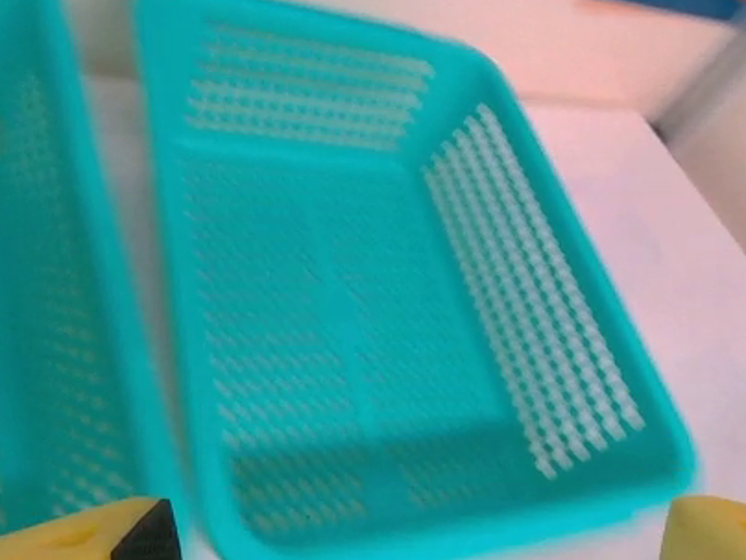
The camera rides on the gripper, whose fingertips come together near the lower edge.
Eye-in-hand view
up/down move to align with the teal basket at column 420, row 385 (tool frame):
down: 7.7 in
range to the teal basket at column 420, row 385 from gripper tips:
14.4 in
